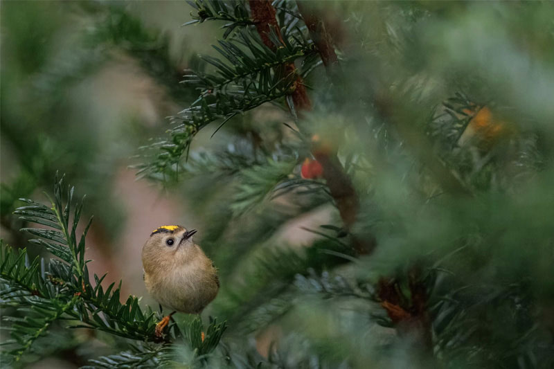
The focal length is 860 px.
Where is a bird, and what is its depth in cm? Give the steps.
Position in the image: (177, 271)
Edge pixels: (162, 226), (191, 313)
Apparent size = sqrt((191 - 162)^2 + (313 - 226)^2) = 92 px
Actual size: about 5.8 cm
Distance from the camera = focal length * actual size / apparent size = 860 * 5.8 / 92 = 54.2 cm
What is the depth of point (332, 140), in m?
0.329
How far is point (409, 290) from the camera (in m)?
0.437
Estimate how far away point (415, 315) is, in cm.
43.7
